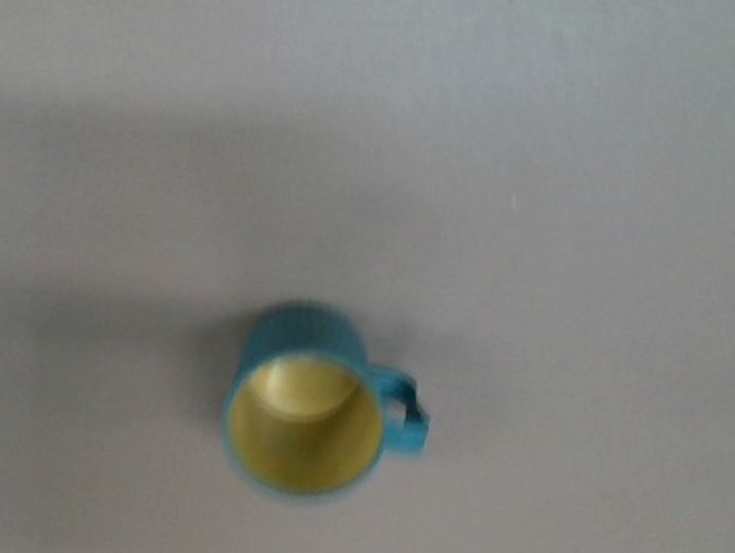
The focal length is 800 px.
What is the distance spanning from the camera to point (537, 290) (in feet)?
1.56

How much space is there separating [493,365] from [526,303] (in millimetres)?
42

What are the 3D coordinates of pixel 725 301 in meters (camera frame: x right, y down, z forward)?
(0.204, 0.016, 0.483)

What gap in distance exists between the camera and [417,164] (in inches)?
17.81

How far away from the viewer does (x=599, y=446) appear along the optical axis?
503 mm

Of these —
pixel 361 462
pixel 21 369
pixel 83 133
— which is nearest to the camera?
pixel 361 462

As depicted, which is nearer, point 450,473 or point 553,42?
point 553,42

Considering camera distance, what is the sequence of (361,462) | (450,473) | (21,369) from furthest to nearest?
(450,473)
(21,369)
(361,462)

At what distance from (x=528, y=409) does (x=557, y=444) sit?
1.21 inches

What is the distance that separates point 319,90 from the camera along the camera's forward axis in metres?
0.44

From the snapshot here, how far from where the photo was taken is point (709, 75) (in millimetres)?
450

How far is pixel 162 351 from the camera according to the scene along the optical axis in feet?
1.54

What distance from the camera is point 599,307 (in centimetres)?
47.9

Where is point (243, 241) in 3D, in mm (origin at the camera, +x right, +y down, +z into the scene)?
(-71, -20, 457)

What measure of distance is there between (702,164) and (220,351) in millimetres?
288

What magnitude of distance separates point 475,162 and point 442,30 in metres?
0.07

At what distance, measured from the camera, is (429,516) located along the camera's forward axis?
0.51m

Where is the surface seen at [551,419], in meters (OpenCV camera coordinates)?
(0.111, 0.088, 0.496)

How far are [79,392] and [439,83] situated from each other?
27.7 cm

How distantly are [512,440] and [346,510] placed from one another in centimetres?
11.3

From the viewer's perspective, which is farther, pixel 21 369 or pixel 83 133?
pixel 21 369

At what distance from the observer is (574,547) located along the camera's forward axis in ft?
1.71

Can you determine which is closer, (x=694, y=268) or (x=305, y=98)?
(x=305, y=98)
